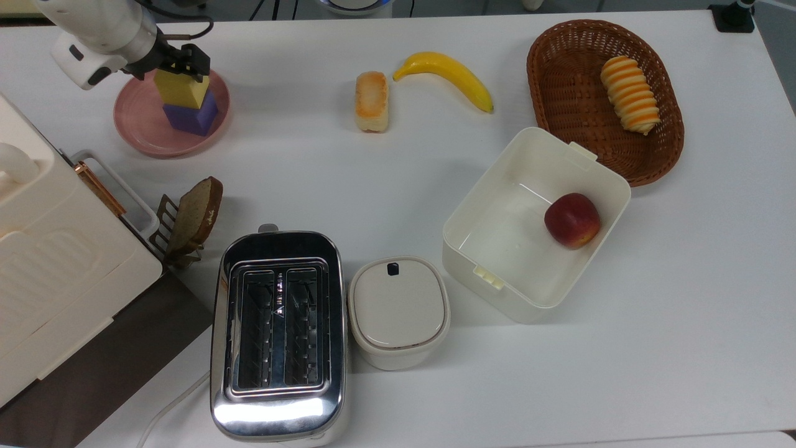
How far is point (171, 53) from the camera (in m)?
0.788
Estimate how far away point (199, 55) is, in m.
0.806
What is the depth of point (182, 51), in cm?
78.7
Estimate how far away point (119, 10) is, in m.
0.619
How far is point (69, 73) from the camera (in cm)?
68.5
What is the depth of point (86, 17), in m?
0.586
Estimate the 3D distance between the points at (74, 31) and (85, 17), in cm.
3.2
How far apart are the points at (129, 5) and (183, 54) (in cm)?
14.4
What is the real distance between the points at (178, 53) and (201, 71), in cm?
4.4
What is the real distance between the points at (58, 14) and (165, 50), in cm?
19.4
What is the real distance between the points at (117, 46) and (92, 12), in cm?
7.6
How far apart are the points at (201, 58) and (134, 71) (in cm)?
9.5
